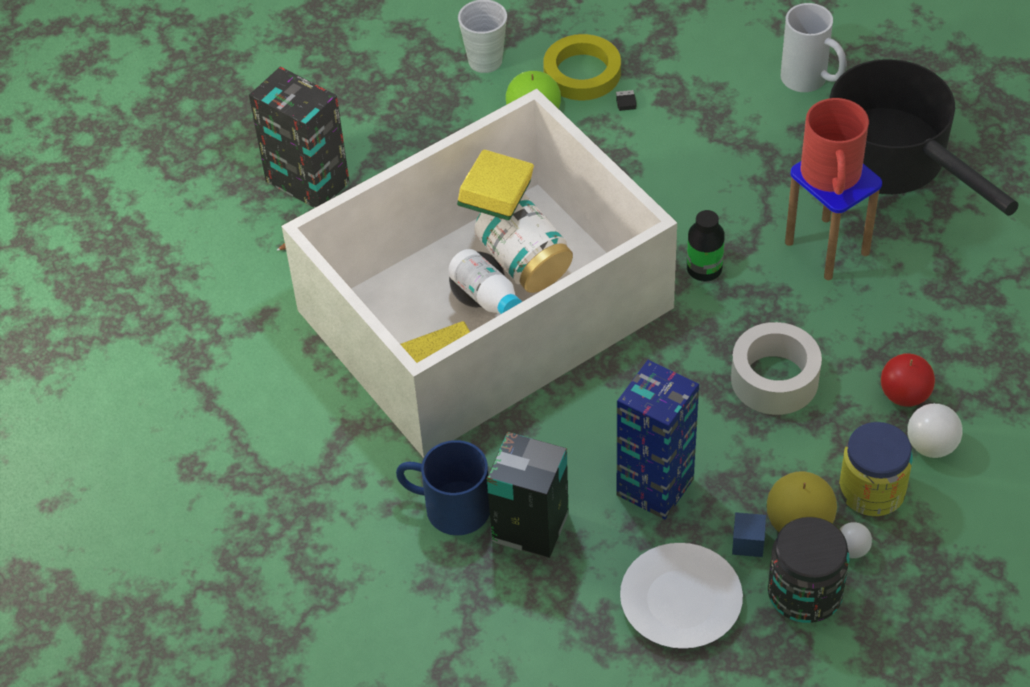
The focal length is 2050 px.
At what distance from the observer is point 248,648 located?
7.921 feet

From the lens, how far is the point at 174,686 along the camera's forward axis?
2387 mm

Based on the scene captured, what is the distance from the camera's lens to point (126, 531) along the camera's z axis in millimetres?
2522

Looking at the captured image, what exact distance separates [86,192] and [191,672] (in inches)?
31.39

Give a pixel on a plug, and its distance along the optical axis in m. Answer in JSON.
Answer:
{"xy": [626, 100], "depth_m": 2.935}

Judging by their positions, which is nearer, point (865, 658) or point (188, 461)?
point (865, 658)

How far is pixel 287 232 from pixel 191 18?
2.105 ft

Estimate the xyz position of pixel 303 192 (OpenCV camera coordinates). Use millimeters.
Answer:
(-292, -208, 2829)

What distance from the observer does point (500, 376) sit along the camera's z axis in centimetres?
255.7

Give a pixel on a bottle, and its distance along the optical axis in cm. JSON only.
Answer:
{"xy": [483, 281], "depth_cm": 258.0}

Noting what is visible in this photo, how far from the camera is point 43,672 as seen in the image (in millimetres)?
2404

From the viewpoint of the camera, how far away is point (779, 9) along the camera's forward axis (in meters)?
3.053

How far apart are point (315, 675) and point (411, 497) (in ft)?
0.879

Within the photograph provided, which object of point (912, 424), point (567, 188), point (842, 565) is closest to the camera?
point (842, 565)

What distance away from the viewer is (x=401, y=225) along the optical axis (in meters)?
2.722

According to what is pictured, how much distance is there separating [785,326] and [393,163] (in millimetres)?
627

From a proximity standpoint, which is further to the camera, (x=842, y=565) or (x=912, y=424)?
(x=912, y=424)

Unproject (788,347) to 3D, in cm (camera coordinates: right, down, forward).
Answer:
(35.2, 0.5, 262.9)

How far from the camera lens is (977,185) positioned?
267.5 centimetres
